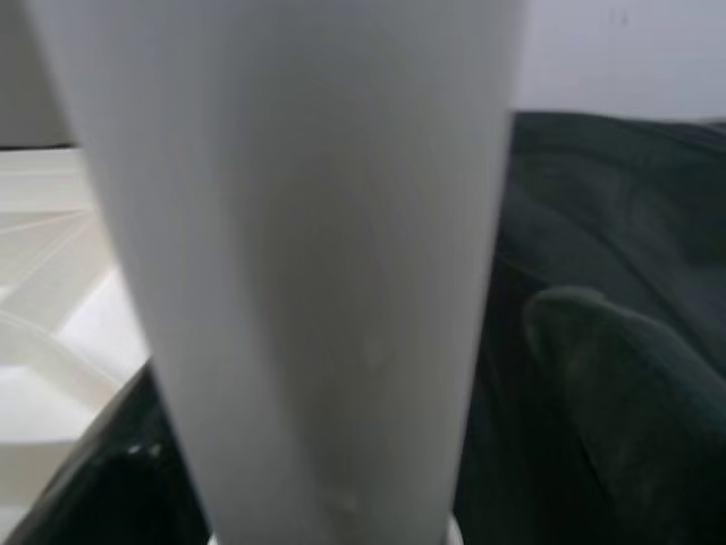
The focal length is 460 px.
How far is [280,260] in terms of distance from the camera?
3.16 inches

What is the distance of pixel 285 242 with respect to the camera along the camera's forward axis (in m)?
0.082

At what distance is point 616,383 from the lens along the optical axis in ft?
0.224

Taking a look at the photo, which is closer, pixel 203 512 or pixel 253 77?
pixel 203 512

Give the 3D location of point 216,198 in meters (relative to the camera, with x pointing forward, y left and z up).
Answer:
(0.092, 0.029, 0.014)

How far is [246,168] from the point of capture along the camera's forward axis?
0.090 meters

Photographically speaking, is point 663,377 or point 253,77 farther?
point 253,77

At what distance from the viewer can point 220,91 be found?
0.094 meters

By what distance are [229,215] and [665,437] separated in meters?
0.079

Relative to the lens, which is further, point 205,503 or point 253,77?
point 253,77

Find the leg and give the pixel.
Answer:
(319, 260)

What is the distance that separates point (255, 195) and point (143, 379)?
1.57 inches

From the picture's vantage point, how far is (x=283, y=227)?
0.083 metres

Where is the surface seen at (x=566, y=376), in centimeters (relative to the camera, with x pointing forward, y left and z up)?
(7.6, -3.4, -1.8)

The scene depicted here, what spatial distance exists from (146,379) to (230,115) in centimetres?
5.7

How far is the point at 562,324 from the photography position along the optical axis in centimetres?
8.1

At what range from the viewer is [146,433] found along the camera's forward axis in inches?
2.37

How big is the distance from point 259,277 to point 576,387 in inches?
2.19
